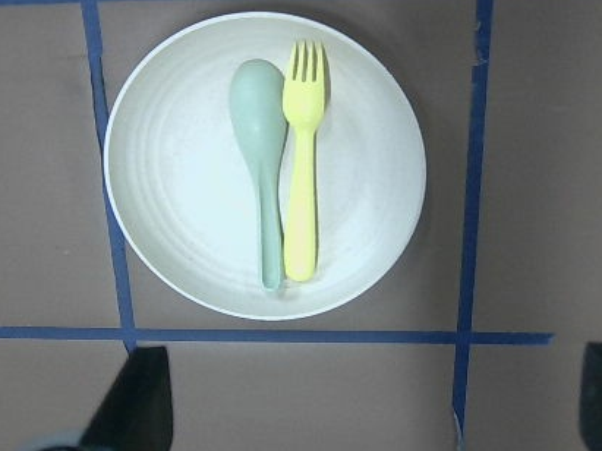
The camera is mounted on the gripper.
| range point (487, 172) to point (106, 18) (cm) | 26 |
| direct distance point (230, 49)–point (545, 444) (cm) | 37 |
| camera distance point (514, 434) minus point (230, 49) (cm) | 9 |
| point (577, 276) camera range (cm) | 46 |
| point (106, 18) depth estimate (cm) | 42 |
| point (545, 444) vs point (487, 172) nearer | point (487, 172) |
| dist point (577, 276) to point (255, 410) (cm) | 25 |
